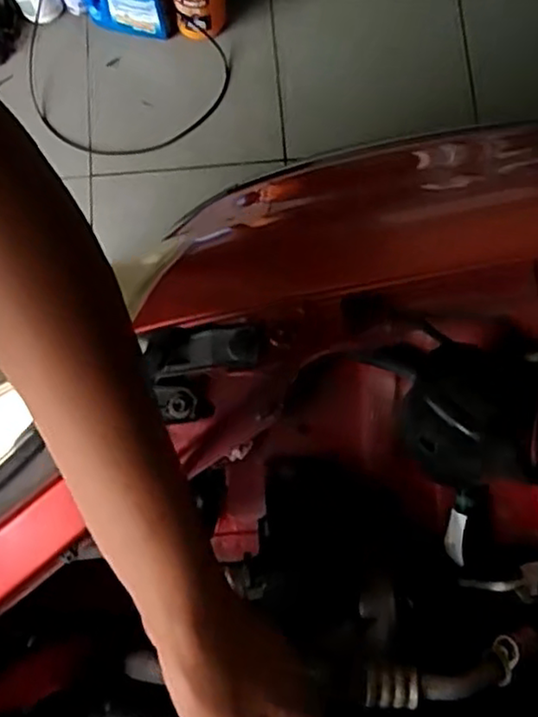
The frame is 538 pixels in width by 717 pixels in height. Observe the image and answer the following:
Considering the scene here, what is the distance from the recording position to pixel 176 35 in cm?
126.3

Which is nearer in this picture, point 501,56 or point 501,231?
point 501,231

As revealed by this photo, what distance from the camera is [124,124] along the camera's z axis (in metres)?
1.317

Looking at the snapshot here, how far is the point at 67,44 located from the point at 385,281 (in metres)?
1.204

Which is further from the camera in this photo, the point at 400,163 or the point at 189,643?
the point at 400,163

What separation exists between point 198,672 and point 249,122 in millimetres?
1148

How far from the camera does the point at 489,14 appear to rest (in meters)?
1.397

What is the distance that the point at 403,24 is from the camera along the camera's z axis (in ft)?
4.440

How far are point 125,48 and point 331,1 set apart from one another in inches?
17.19

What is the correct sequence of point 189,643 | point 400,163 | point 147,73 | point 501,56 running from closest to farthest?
1. point 189,643
2. point 400,163
3. point 147,73
4. point 501,56

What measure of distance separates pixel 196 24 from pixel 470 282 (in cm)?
103.1

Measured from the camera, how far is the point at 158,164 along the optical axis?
4.323ft

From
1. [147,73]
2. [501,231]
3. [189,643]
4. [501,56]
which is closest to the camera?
[189,643]

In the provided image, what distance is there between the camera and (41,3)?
48.70 inches

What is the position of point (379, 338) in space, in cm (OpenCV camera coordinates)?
(7.5, -1.7, 47.3)

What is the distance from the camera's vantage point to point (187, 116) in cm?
131.5

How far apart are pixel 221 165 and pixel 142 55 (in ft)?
0.912

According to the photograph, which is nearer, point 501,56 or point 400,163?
point 400,163

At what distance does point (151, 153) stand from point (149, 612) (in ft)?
3.672

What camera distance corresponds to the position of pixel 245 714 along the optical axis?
352 millimetres

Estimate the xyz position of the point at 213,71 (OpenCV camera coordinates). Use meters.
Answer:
(-0.114, -0.581, 1.284)

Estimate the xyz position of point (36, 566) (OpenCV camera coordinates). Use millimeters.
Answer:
(-174, 149, 507)

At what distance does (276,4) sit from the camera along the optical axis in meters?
1.313
